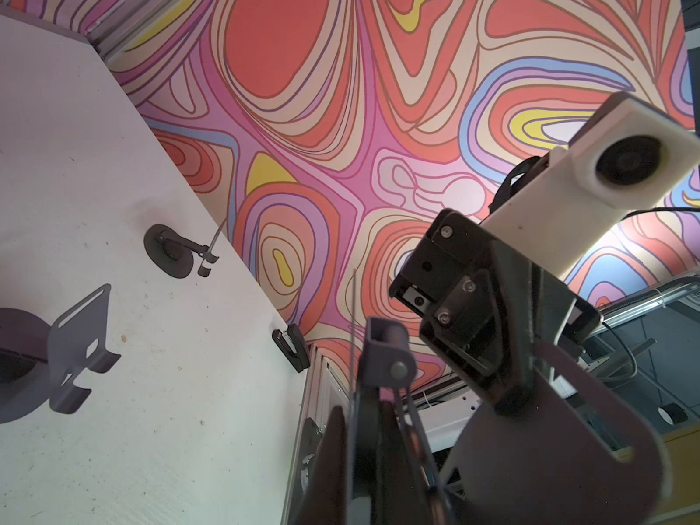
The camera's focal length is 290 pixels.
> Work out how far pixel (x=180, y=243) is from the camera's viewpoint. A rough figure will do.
About 444 millimetres
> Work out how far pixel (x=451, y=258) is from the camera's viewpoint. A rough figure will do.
About 183 millimetres
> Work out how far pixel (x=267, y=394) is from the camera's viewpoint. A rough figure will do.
About 515 millimetres
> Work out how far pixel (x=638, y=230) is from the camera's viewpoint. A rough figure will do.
About 674 millimetres
